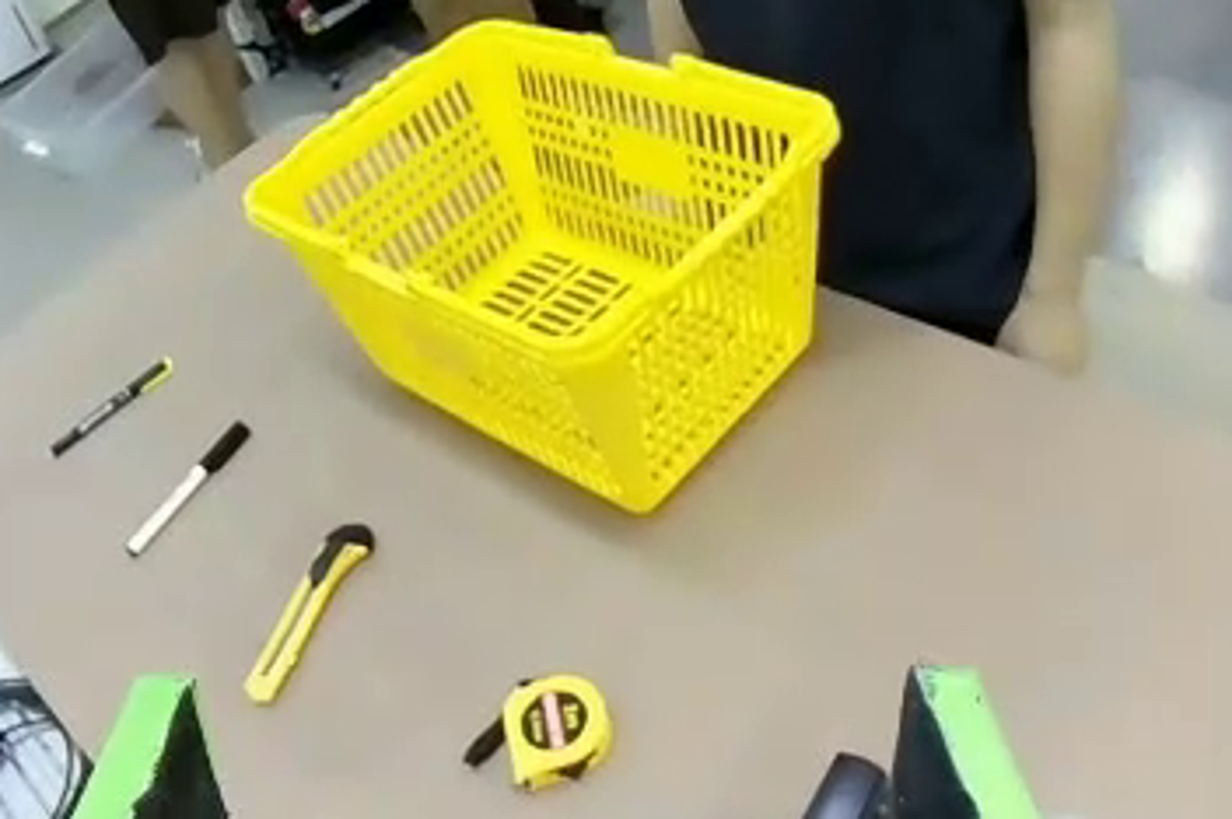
- If only a small saucer is free to put one down on, which would fit on it less easily, the tape measure or the yellow basket at (554, 229)? Return JSON.
- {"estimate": "the yellow basket"}
- If a lid made to fit the tape measure were put over the yellow basket at (554, 229), would it be too small? Return JSON.
- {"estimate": "yes"}
